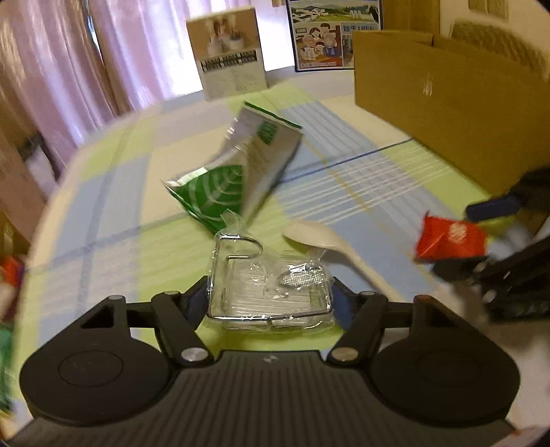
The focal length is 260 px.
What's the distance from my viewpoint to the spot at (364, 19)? about 43.0 cm
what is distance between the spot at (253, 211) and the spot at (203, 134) about 20.3 cm
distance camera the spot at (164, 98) about 123.3 cm
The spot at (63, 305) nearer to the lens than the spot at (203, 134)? yep
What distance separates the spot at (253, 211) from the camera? about 23.9 cm
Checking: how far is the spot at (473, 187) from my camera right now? about 21.7 cm
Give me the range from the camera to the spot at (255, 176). about 23.9 cm
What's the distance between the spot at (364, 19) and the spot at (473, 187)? about 47.7 cm
